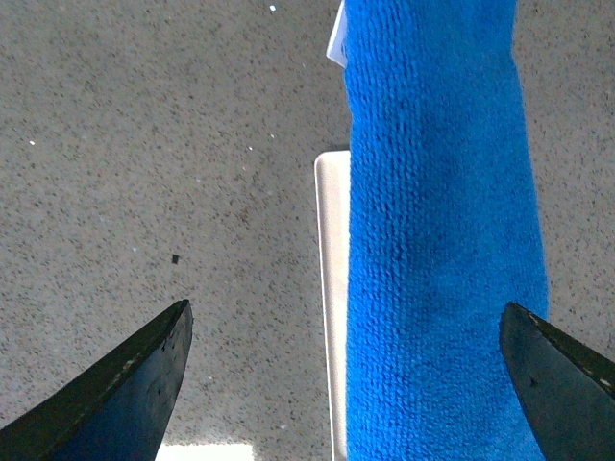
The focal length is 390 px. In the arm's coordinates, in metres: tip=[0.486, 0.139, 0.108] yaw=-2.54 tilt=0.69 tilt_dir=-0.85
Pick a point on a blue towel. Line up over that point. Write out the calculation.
Blue towel: pixel (447, 244)
Spot straight below the gripper: (339, 312)
Offset right in the picture ≈ 0.036 m
Offset up in the picture ≈ 0.024 m
Picture right, in the arm's axes = (cos(yaw), sin(yaw)) = (cos(-2.54), sin(-2.54)) = (-0.824, -0.566)
Picture up, in the arm's axes = (-sin(yaw), cos(yaw)) = (0.566, -0.824)
Move = offset right × picture right + offset up × picture up = 0.036 × (-0.824, -0.566) + 0.024 × (0.566, -0.824) = (-0.016, -0.040) m
New position = tip + move = (0.486, 0.139) + (-0.016, -0.040) = (0.470, 0.099) m
Distance to move = √((-0.016)² + (-0.040)²) = 0.043 m
Lined up already (within 0.02 m)? 0.043 ≥ 0.02, so no
